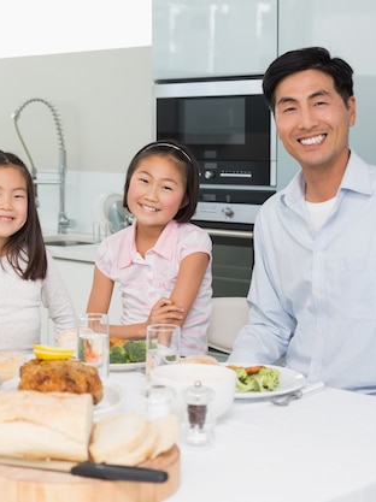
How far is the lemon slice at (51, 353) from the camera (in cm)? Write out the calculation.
Opposite edges: (33, 351), (74, 357)
Physical size ~ 7.7 cm
Size in the image = sqrt((74 - 33)**2 + (357 - 351)**2) = 41 px
Focal length ~ 1000 px
Distance from the camera = focal length * physical size / size in the image = 1000 * 7.7 / 41 = 187.8 cm
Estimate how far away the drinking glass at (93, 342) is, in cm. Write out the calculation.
Opposite edges: (101, 314), (101, 378)
Physical size ~ 12.3 cm
Size in the image = 378 - 314 = 64 px
Distance from the camera = focal length * physical size / size in the image = 1000 * 12.3 / 64 = 192.2 cm
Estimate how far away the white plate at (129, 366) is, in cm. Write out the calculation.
Opposite edges: (109, 368), (145, 366)
Physical size ~ 7.6 cm
Size in the image = sqrt((145 - 109)**2 + (368 - 366)**2) = 36 px
Distance from the camera = focal length * physical size / size in the image = 1000 * 7.6 / 36 = 211.1 cm
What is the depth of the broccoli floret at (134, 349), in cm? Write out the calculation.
Opposite edges: (134, 340), (134, 362)
Physical size ~ 4.8 cm
Size in the image = 362 - 340 = 22 px
Distance from the camera = focal length * physical size / size in the image = 1000 * 4.8 / 22 = 218.2 cm
